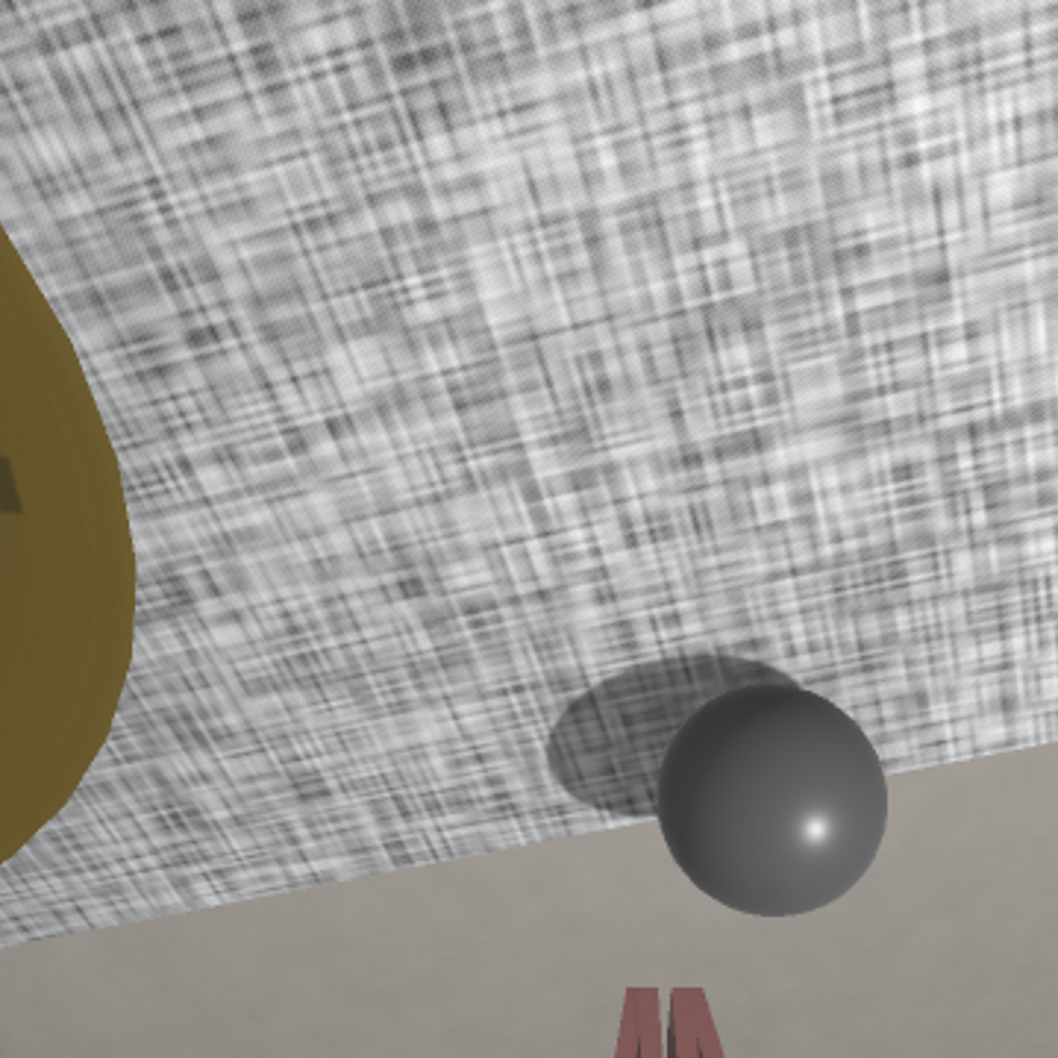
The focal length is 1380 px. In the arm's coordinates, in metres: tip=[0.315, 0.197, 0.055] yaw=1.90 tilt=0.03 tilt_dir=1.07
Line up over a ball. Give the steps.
Ball: at (771, 800)
Going straight down, the gripper lands at: (606, 356)
Offset right in the image ≈ 0.029 m
Offset up in the image ≈ -0.067 m
Image right, in the arm's axes = (cos(yaw), sin(yaw)) = (cos(1.90), sin(1.90)) = (-0.323, 0.946)
Image up, in the arm's axes = (-sin(yaw), cos(yaw)) = (-0.946, -0.323)
Move = offset right * image right + offset up * image up = 0.029 * (-0.323, 0.946) + (-0.067) * (-0.946, -0.323) = (0.054, 0.049) m
Goal = tip + move = (0.315, 0.197) + (0.054, 0.049) = (0.369, 0.246) m
Length of the move = sqrt(0.054^2 + 0.049^2) = 0.073 m
Lined up before the move (within 0.02 m)? 0.073 >= 0.02, so no
